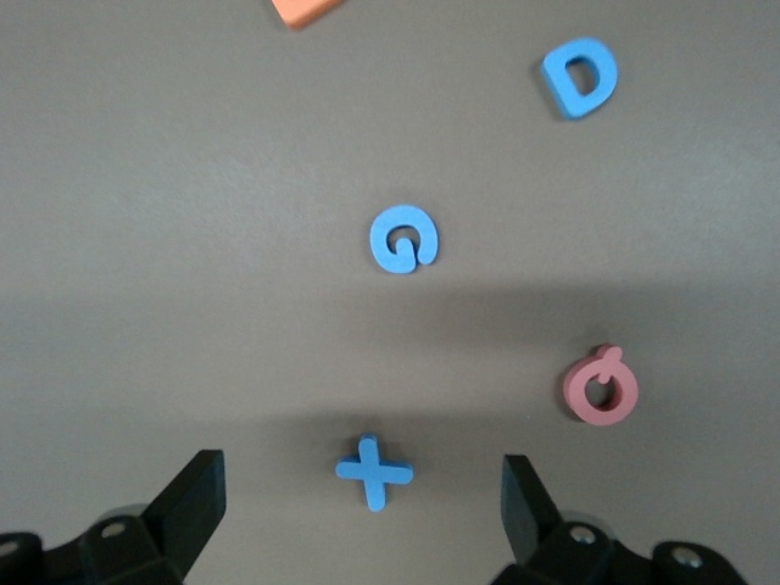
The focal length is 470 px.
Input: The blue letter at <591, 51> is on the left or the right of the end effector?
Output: right
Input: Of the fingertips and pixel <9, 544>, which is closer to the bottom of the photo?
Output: pixel <9, 544>
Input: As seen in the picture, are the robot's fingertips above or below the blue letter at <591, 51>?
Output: below
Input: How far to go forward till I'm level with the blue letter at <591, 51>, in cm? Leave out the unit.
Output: 6
